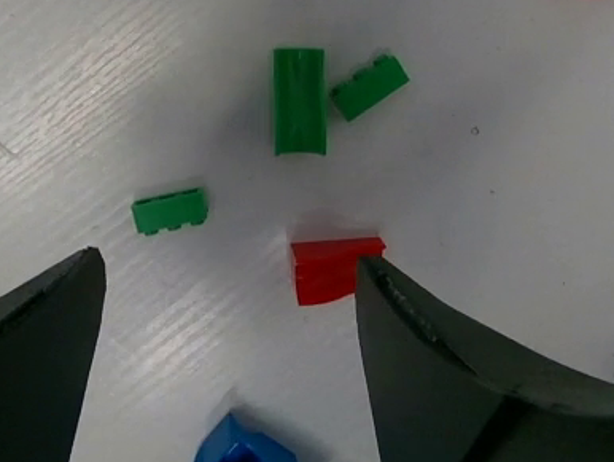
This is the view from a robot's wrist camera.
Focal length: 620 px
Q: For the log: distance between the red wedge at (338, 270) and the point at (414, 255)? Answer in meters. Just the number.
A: 0.032
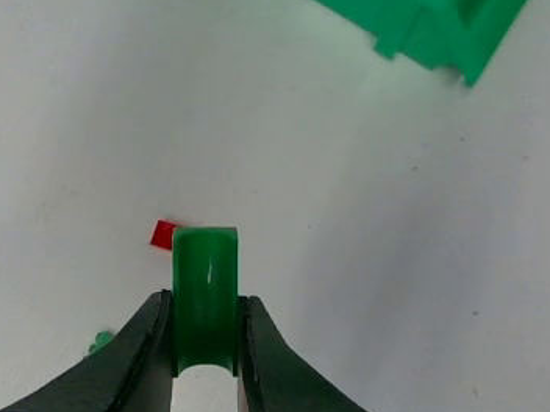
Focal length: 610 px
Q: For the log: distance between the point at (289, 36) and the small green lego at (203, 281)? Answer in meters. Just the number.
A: 0.287
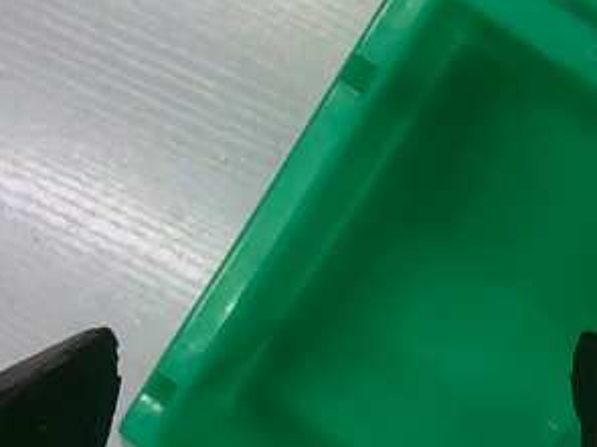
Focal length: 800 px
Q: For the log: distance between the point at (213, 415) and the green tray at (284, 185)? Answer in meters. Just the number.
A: 0.107
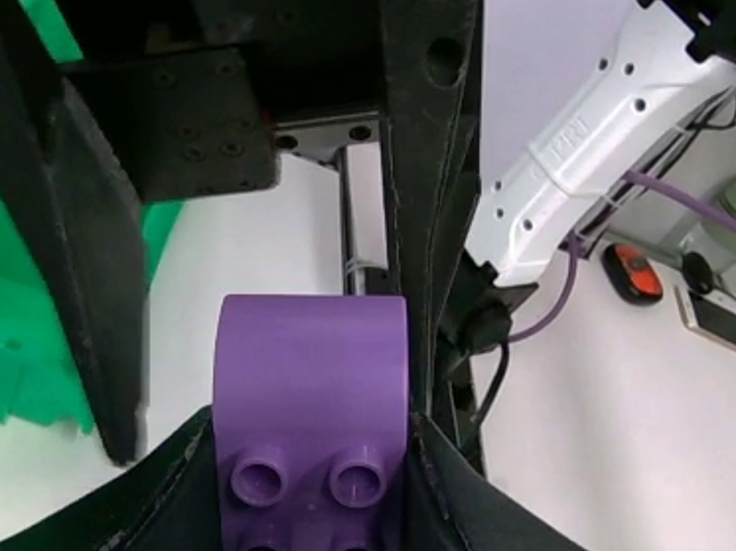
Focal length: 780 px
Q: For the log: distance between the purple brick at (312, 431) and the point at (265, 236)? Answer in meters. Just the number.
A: 0.578
